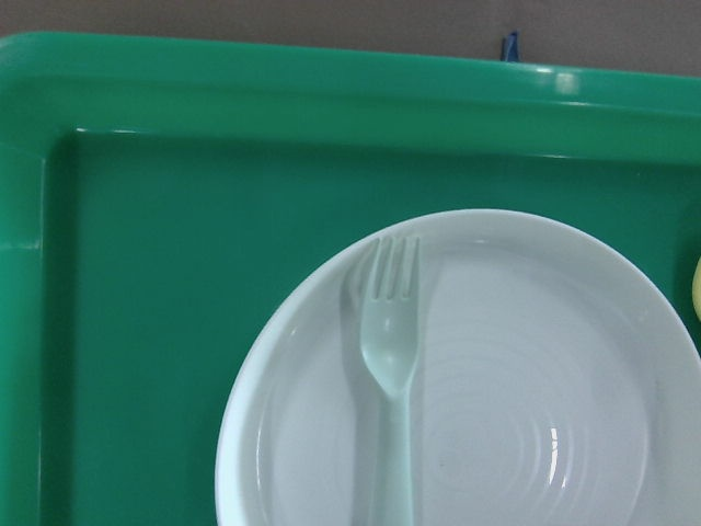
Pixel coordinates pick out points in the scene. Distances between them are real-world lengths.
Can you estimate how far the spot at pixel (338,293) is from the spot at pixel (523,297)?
Roughly 74 millimetres
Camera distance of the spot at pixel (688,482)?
Roughly 199 millimetres
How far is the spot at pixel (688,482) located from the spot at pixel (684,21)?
Roughly 191 millimetres
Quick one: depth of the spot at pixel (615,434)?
Roughly 206 millimetres
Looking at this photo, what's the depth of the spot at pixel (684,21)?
Roughly 216 millimetres
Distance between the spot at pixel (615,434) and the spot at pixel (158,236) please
Roughly 197 millimetres
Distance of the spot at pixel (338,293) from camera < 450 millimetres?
Yes
